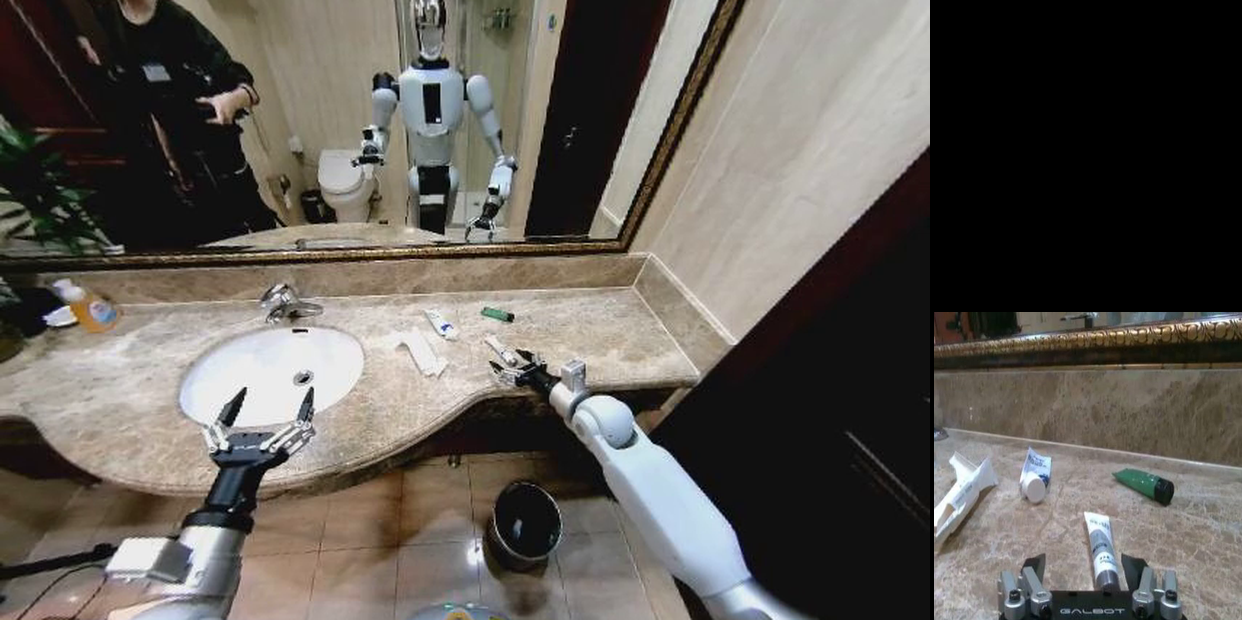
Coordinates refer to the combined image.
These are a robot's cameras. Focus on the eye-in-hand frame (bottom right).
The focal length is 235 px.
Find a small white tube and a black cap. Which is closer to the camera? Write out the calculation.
Small white tube: pixel (1100, 549), depth ≈ 23.6 cm
Black cap: pixel (1164, 492), depth ≈ 32.5 cm
Comparison: 23.6 < 32.5
Answer: small white tube
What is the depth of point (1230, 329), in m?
0.351
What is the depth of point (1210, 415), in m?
0.401
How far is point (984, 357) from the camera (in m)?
0.578
